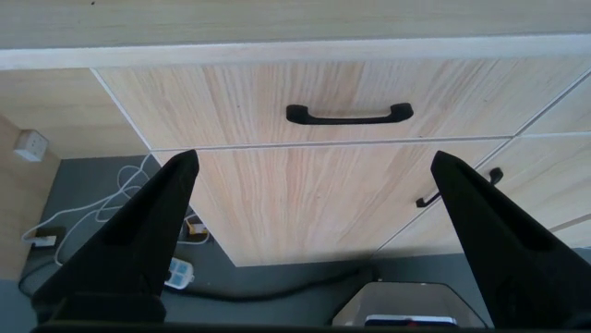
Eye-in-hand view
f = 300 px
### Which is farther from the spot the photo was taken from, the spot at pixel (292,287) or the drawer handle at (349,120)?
spot at pixel (292,287)

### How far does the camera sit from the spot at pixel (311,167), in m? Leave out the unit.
0.409

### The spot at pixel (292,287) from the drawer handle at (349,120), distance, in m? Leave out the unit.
0.781

